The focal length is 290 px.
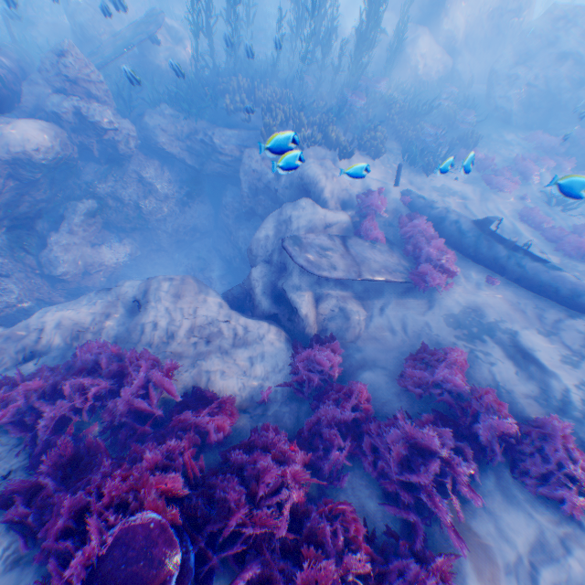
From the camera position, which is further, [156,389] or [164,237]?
[164,237]

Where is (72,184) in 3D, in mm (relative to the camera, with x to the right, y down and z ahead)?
(-8361, -4120, 11125)

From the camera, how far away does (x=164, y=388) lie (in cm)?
538

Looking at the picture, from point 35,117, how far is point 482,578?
650 inches

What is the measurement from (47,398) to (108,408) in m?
1.13

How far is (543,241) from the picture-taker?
11102 millimetres

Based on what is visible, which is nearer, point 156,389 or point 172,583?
point 172,583

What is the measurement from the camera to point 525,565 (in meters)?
3.90

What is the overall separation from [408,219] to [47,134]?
1193cm

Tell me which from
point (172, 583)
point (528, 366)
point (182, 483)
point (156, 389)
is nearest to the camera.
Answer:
point (172, 583)

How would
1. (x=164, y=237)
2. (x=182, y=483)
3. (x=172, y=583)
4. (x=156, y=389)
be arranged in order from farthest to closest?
1. (x=164, y=237)
2. (x=156, y=389)
3. (x=182, y=483)
4. (x=172, y=583)

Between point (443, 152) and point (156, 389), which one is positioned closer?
point (156, 389)

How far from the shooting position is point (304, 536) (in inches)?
147

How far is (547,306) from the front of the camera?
25.7 feet

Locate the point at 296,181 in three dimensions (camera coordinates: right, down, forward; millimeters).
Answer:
(155, -4188, 11031)

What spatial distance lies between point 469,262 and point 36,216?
585 inches

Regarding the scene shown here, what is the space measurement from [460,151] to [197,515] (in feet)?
56.0

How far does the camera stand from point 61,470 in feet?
13.0

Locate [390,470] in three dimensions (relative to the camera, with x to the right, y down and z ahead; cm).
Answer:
(155, 281, 462)

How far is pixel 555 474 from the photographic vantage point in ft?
13.9

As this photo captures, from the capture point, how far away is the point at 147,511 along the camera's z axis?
3.19m

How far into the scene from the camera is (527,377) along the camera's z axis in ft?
19.6

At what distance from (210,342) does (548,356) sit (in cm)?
764
